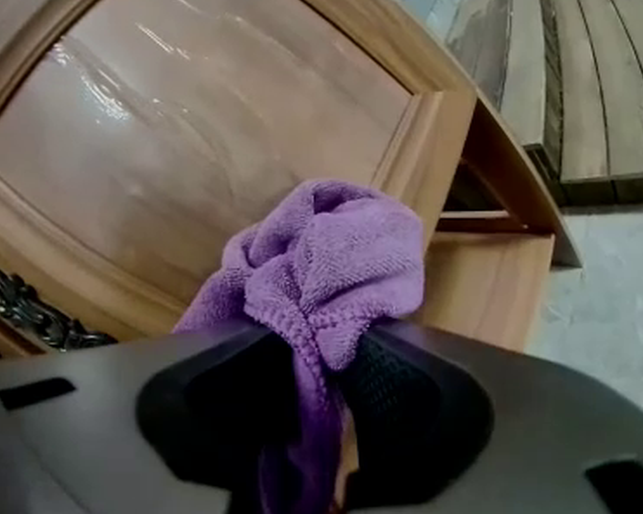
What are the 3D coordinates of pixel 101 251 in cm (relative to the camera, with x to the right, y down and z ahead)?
(-9.6, 0.3, 9.7)

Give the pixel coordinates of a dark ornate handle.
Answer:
[28, 303]

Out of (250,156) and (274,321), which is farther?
(250,156)

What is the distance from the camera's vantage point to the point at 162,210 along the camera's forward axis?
0.340ft

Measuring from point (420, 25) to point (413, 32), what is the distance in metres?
0.01

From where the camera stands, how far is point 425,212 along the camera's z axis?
0.15m

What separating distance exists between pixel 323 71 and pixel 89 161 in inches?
4.94

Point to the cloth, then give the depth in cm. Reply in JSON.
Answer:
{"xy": [319, 257], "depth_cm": 9.5}

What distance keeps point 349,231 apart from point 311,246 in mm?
15

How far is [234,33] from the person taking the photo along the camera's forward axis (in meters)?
0.10

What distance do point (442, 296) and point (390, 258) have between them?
1.181ft

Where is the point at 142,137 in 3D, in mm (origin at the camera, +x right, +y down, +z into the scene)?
(-79, -48, 92)

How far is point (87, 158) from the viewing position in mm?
84

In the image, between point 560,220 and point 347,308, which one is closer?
point 347,308

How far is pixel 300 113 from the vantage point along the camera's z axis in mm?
118

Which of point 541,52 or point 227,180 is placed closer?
point 227,180

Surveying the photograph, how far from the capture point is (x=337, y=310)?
0.09 metres

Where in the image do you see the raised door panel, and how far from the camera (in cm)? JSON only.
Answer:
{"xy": [175, 108], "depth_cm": 9.4}

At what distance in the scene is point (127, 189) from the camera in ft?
0.31

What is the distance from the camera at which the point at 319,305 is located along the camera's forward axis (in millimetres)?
95
